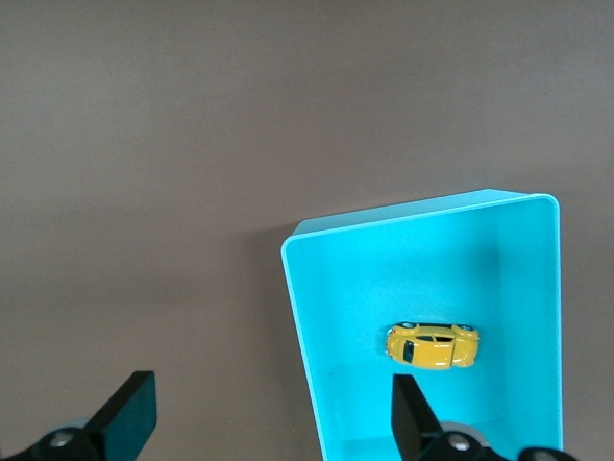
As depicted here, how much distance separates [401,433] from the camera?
0.131 metres

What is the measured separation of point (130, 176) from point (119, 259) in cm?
9.8

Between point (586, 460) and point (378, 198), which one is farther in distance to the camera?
point (586, 460)

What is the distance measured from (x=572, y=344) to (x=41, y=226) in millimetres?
640

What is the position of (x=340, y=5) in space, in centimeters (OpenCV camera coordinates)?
(3.3, -22.1, 39.8)

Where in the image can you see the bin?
(312, 329)

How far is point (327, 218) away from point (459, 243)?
153 mm

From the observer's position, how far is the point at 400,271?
462 millimetres

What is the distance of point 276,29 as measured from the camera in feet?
1.323

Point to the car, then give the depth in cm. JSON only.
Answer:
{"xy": [433, 345], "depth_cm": 44.8}

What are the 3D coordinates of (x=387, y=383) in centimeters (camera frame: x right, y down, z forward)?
(10.0, 19.0, 49.8)

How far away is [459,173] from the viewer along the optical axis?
435mm

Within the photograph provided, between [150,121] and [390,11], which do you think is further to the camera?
[150,121]

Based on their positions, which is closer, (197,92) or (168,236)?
(197,92)

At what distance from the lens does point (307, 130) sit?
426mm

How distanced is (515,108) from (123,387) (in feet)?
1.431

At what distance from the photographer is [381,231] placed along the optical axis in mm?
451

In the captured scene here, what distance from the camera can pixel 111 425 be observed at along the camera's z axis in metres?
0.114

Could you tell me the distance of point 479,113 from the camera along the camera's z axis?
420 millimetres
